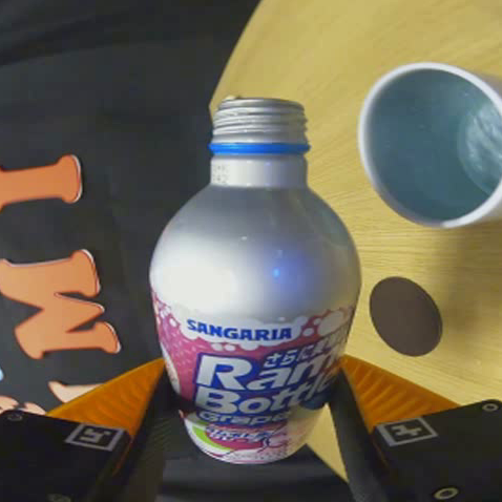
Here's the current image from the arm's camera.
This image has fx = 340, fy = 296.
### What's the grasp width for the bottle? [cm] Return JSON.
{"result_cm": 5.6}

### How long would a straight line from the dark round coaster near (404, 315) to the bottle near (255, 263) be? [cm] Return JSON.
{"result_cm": 19.2}

